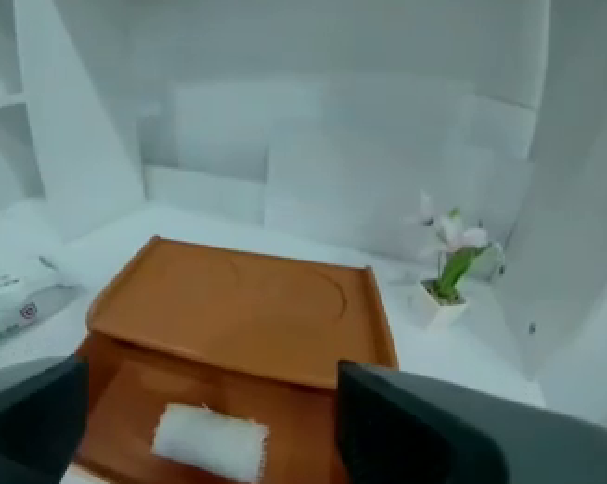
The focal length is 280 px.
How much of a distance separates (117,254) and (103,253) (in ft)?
0.089

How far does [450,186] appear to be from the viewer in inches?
17.15

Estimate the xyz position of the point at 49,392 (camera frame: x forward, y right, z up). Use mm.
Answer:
(46, -59, -40)

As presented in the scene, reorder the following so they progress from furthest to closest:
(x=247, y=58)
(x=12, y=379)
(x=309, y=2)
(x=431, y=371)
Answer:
(x=247, y=58), (x=309, y=2), (x=431, y=371), (x=12, y=379)

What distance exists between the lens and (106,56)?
334 mm

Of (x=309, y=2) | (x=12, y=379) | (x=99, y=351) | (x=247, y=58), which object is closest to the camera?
(x=12, y=379)

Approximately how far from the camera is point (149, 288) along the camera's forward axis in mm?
229

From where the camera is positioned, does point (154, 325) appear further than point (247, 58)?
No

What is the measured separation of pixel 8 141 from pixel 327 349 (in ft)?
2.329

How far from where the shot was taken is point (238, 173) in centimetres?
56.3

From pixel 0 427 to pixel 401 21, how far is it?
553 mm

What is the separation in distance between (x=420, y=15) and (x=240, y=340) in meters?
0.502

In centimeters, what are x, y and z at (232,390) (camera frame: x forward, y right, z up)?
(23.1, -5.6, -13.3)

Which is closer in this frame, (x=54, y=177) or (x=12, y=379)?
(x=12, y=379)

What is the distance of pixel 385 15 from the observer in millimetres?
371

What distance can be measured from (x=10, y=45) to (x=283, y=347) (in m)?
0.758

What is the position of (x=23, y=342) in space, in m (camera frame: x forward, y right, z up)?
(0.195, -0.288, -0.121)

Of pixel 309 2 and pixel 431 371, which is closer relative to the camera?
pixel 431 371

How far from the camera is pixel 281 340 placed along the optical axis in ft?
0.716

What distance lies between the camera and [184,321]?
0.690 ft

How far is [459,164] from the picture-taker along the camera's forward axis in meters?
0.424

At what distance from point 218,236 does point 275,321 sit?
0.279 m

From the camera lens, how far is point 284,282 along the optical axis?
277 mm
